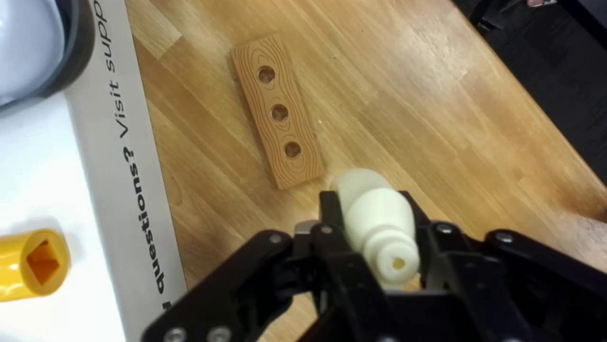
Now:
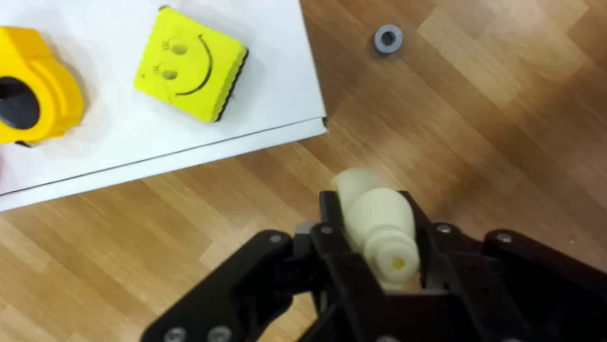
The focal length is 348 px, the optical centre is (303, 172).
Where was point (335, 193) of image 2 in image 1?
on the gripper
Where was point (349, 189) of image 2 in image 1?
moved
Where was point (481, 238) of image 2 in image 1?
on the gripper
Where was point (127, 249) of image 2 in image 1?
out of view
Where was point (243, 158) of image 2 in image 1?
out of view
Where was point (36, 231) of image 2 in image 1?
out of view
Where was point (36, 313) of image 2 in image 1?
out of view
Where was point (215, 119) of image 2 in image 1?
out of view
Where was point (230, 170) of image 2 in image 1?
out of view
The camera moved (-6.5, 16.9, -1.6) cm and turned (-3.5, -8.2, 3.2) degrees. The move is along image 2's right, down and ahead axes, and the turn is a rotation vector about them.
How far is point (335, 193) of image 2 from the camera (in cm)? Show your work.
Match in image 1: it moves with the camera, so can't triangulate
Depth ≈ 16.3 cm
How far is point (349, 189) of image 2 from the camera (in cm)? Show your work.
Match in image 1: it moved, so can't triangulate
Depth ≈ 16.2 cm
